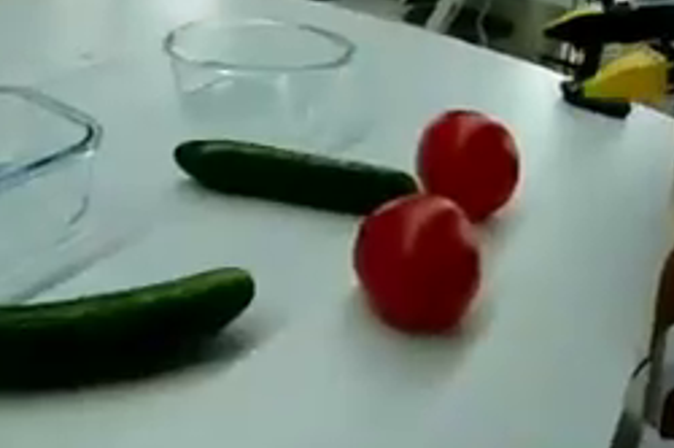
[request] Does the tomato at (416,252) come in wider than 80 mm?
[reply] No.
[request] Horizontally, relative to the tomato at (416,252), is the cucumber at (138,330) left or right in the picture?
[reply] Left.
[request] vertically in the picture, does the tomato at (416,252) go down or up to reach the cucumber?
[reply] Down.
